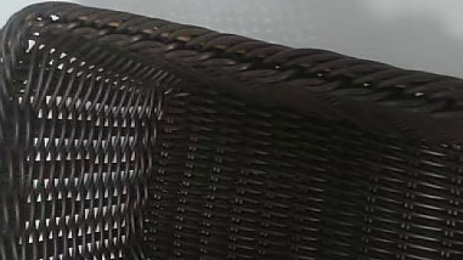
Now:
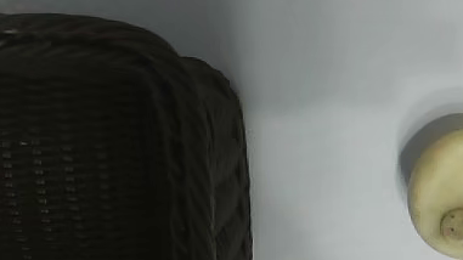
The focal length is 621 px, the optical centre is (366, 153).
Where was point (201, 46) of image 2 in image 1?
out of view
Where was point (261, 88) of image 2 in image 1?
out of view
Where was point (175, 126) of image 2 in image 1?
out of view
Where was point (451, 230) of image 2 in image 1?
out of view
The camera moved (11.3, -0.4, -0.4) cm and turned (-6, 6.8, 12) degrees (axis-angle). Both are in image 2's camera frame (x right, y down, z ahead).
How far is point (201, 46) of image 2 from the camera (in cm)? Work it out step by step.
Match in image 1: out of view, so can't triangulate
Depth: about 33.4 cm
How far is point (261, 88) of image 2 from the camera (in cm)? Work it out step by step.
Match in image 1: out of view, so can't triangulate
Depth: about 33.1 cm
